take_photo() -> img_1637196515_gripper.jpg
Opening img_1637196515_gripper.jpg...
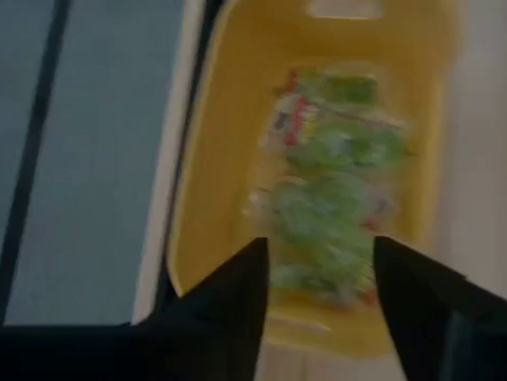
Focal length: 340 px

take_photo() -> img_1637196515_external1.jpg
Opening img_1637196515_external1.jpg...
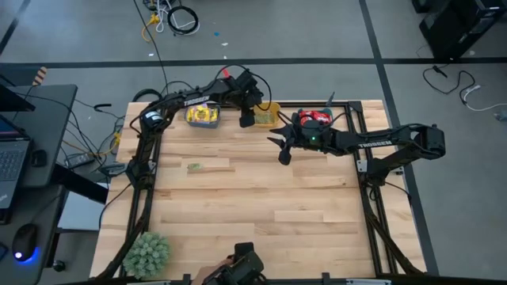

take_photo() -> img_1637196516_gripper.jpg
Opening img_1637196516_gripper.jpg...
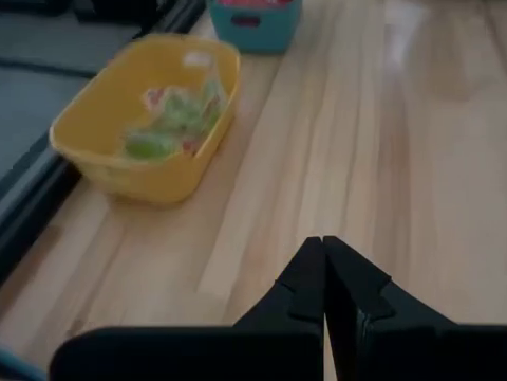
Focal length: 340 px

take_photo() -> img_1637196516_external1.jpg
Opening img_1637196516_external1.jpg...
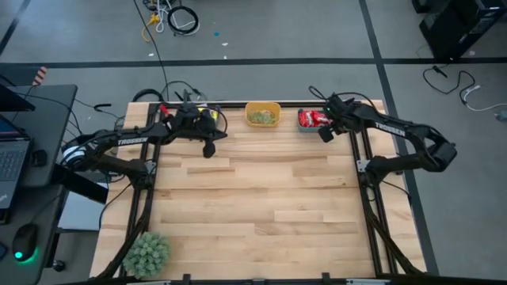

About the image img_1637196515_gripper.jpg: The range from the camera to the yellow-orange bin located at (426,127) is 14.9 centimeters.
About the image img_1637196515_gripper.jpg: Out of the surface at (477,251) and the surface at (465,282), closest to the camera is the surface at (465,282).
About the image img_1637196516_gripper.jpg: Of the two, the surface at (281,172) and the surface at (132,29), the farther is the surface at (132,29).
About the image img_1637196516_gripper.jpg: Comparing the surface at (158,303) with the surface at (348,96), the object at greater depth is the surface at (348,96).
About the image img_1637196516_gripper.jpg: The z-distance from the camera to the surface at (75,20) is 227.7 centimeters.
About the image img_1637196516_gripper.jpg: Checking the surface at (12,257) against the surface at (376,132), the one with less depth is the surface at (12,257).
